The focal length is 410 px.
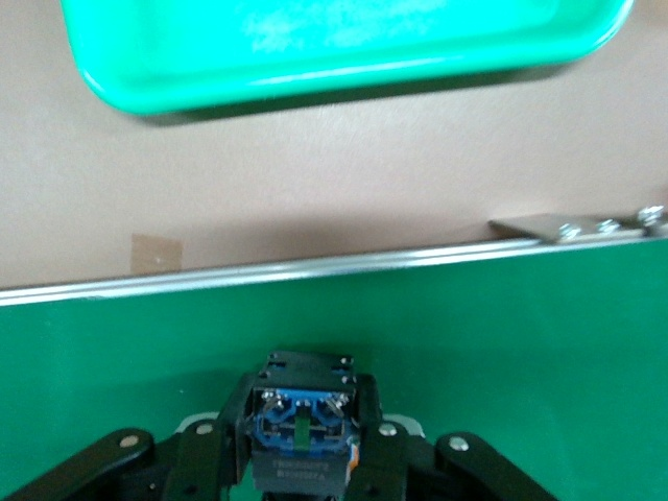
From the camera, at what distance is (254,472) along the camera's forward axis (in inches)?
5.10

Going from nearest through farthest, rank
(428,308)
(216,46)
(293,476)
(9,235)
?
1. (293,476)
2. (428,308)
3. (216,46)
4. (9,235)

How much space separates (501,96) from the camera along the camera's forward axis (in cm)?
20.6

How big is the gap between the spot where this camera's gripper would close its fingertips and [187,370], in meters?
0.052

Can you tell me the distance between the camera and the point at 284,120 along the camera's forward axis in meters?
0.212

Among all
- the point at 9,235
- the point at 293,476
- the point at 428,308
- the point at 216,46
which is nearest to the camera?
the point at 293,476

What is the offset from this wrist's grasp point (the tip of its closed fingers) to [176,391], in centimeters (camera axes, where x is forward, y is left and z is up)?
(0.3, 5.5, 0.2)

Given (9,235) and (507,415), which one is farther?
(9,235)

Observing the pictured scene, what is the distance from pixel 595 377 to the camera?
16.1 cm

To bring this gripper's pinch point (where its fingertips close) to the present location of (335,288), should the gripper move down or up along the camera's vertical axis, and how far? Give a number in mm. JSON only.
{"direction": "up", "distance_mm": 46}

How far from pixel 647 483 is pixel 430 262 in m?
0.136

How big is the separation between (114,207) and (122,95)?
6.5 centimetres

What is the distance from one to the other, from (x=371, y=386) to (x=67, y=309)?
4.88 inches

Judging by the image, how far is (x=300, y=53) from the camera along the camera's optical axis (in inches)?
7.99

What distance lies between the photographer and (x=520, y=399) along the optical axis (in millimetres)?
164

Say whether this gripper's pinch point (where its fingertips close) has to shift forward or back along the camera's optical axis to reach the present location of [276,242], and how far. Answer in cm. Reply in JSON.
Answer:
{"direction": "forward", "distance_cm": 6.2}

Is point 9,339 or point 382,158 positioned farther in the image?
point 382,158

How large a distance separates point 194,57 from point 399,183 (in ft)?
0.407

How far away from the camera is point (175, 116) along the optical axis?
8.39 inches

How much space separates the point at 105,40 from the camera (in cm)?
19.0

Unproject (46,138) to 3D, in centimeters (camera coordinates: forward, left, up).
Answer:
(21.7, 15.8, 6.2)

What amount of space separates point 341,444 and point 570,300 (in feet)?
0.334

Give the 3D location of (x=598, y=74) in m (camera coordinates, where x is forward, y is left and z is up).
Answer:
(0.203, -0.133, 0.090)

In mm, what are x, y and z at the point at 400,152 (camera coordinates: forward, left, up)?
(214, -34, 53)

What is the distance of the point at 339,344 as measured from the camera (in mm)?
160

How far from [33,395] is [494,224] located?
231 mm

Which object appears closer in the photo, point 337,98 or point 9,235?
point 337,98
